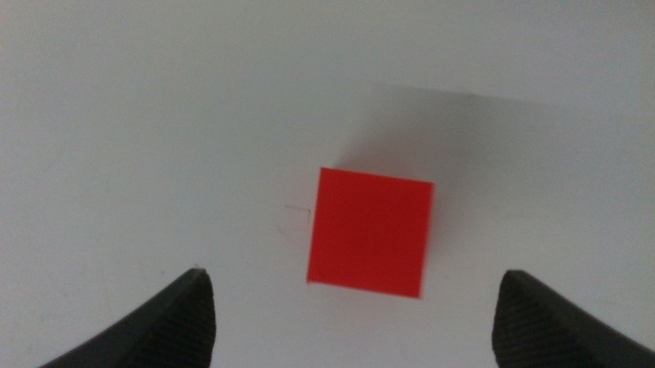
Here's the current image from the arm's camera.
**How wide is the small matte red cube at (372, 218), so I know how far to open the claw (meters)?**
0.050

